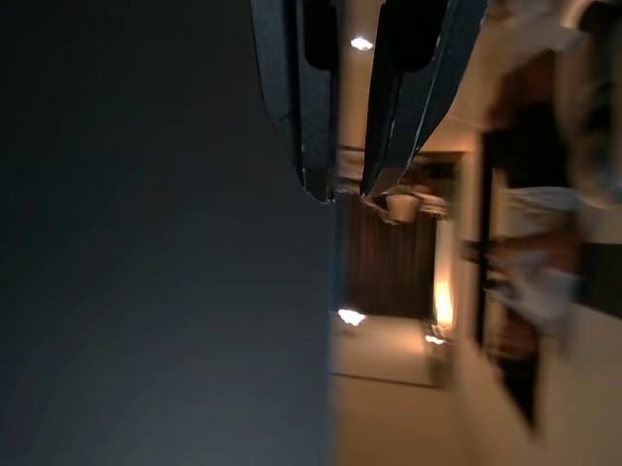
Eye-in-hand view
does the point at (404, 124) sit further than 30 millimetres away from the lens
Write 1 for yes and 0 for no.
1
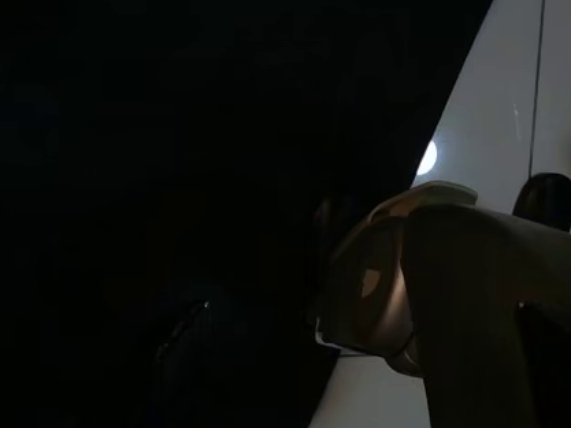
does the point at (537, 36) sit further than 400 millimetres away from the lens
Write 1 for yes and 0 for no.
1
